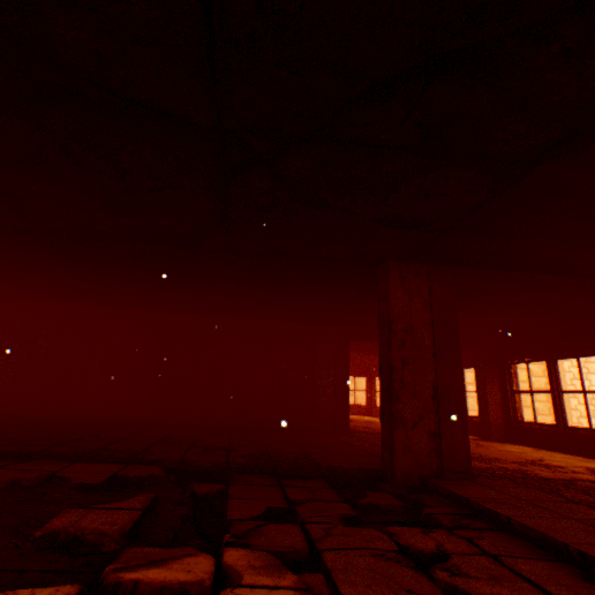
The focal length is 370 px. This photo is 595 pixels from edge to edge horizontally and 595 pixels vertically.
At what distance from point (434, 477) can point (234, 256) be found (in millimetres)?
3692

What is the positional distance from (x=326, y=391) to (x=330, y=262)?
5140 millimetres

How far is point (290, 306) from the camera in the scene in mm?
8150

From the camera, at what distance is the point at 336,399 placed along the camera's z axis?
31.4 ft

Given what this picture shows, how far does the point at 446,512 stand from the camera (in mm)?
3456

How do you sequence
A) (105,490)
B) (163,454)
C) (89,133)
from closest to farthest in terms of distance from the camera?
(89,133), (105,490), (163,454)

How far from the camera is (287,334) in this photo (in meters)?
9.77

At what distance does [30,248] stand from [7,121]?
315 cm

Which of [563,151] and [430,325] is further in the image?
[430,325]

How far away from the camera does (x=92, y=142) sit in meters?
2.90

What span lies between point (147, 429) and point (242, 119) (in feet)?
21.1

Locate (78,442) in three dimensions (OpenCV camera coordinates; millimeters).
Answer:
(-3037, 1988, 5059)

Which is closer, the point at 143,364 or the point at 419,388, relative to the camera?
the point at 419,388

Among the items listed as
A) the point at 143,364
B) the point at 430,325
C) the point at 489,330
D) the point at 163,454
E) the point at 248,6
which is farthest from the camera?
the point at 489,330

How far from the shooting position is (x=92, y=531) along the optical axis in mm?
2243

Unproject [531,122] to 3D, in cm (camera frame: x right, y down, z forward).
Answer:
(157, -119, 253)

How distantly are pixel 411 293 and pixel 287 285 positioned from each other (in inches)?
89.1

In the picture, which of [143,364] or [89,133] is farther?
[143,364]

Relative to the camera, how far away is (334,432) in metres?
9.04

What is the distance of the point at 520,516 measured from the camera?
3162 mm

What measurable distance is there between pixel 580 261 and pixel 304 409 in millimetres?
6503

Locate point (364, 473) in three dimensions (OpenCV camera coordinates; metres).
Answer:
(0.80, 2.11, 4.67)

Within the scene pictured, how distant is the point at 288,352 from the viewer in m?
9.67
